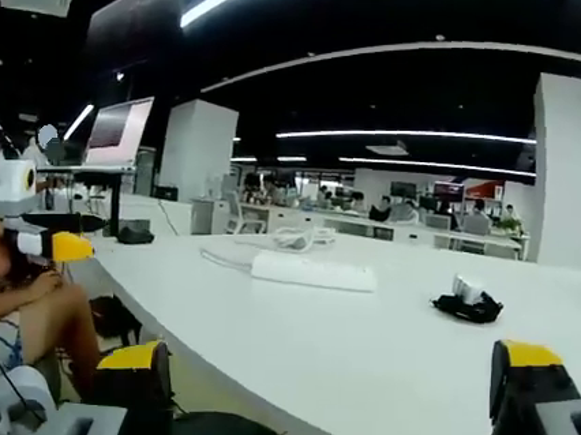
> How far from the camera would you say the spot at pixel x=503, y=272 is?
About 0.67 m.
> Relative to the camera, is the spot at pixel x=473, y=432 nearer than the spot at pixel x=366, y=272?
Yes.
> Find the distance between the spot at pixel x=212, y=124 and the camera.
About 4.95 m.
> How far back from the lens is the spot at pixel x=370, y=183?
About 5.36 m.
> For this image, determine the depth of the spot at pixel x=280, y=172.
About 5.52 m.
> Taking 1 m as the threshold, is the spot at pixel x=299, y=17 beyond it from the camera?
Yes.
